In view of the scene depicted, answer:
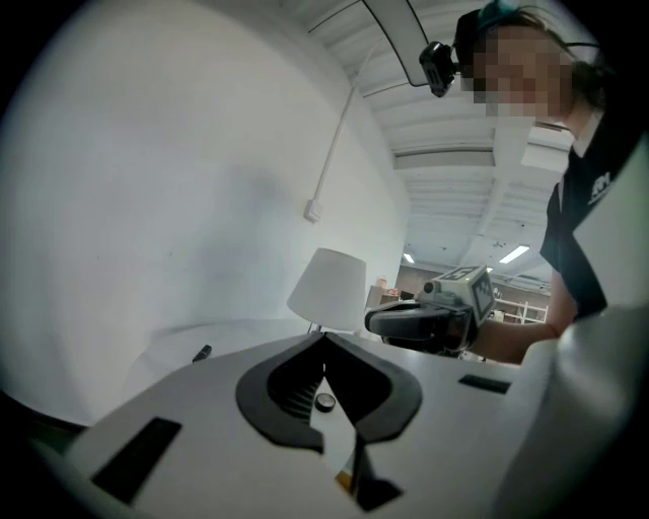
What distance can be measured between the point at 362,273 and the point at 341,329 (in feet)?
0.496

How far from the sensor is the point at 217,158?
1.391 ft

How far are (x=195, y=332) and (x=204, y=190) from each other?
48.8cm

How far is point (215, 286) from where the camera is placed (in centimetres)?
50.4

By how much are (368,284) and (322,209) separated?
98.6 cm

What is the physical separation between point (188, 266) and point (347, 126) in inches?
50.58

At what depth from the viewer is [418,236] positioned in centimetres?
379.9

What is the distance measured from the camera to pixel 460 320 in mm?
134

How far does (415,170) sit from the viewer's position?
1585mm

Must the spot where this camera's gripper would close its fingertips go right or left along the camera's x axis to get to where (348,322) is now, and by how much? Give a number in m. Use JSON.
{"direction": "right", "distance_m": 0.050}

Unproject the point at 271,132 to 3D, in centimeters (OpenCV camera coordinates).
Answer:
(-23.0, -57.3, 54.3)

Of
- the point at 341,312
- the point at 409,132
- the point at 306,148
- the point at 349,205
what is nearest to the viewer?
the point at 341,312

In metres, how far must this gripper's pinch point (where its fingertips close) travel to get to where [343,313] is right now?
0.236

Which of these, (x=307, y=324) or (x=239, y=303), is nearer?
(x=239, y=303)

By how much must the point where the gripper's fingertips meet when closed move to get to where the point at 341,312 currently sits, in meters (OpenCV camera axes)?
(0.033, 0.065, 0.223)

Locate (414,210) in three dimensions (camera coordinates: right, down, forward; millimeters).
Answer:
(1865, -1026, 2767)

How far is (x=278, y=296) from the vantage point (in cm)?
72.9

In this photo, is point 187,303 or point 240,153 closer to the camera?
point 187,303

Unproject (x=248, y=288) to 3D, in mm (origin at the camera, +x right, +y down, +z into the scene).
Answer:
(-317, 120, 611)

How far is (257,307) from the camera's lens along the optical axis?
65.0 cm

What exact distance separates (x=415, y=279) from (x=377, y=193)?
5.232 meters

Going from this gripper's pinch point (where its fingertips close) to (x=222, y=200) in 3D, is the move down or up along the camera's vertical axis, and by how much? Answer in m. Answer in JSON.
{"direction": "up", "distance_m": 0.273}

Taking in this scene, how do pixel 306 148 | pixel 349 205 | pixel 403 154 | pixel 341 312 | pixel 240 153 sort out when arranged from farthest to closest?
pixel 403 154
pixel 349 205
pixel 306 148
pixel 240 153
pixel 341 312

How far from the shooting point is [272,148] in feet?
1.864

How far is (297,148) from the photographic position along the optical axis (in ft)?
2.165

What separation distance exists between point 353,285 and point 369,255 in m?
1.123

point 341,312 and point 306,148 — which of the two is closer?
point 341,312
